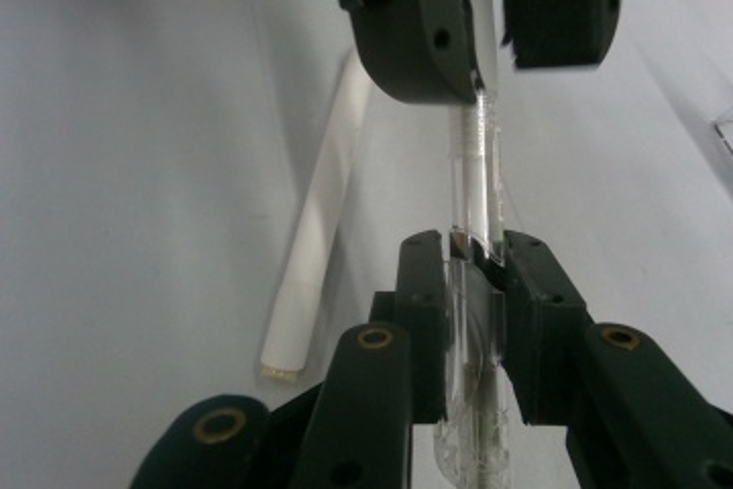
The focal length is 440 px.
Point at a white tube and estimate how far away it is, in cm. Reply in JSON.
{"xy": [298, 298], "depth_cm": 13.6}
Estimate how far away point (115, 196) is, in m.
0.144
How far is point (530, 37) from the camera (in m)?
0.098
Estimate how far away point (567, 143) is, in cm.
22.0
